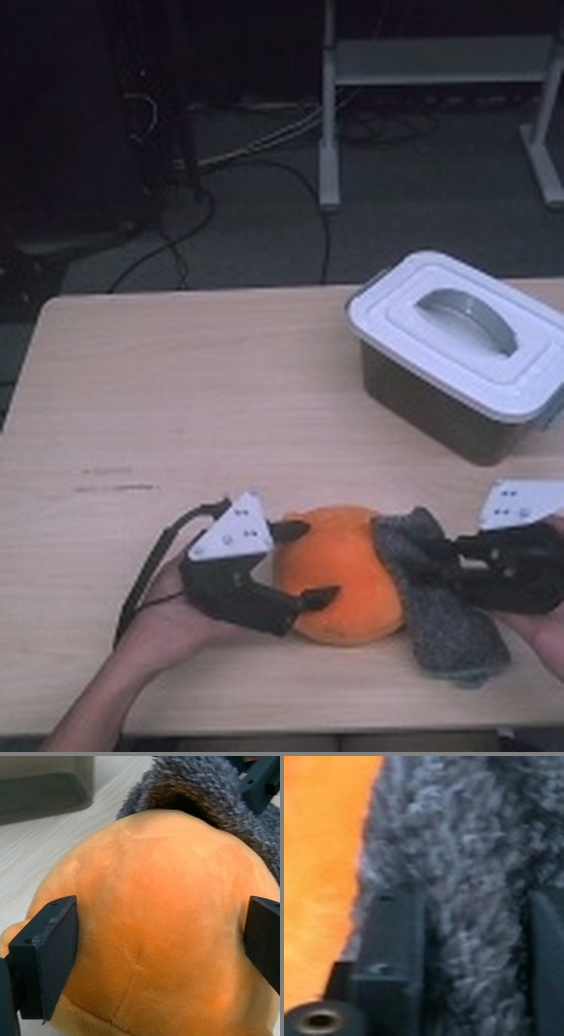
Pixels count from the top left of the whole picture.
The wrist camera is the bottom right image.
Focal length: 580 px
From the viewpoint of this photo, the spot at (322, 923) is 11.9 centimeters away.
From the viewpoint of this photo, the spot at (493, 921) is 9.6 centimeters away.
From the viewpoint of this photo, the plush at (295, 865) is 13.9 centimeters away.
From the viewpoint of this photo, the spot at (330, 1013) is 6.8 centimeters away.
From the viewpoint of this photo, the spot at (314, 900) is 12.8 centimeters away.
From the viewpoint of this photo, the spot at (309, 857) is 13.9 centimeters away.
